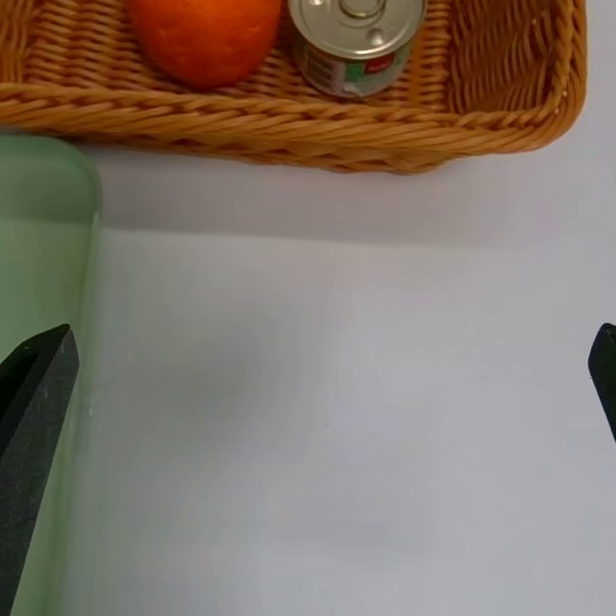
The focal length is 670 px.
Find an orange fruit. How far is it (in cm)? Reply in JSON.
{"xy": [206, 37], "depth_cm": 30.5}
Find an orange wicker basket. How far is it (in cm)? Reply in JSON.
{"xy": [32, 65], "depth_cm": 35.3}
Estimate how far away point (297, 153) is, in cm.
35.2
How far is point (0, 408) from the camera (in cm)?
10.2
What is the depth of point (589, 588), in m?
0.323
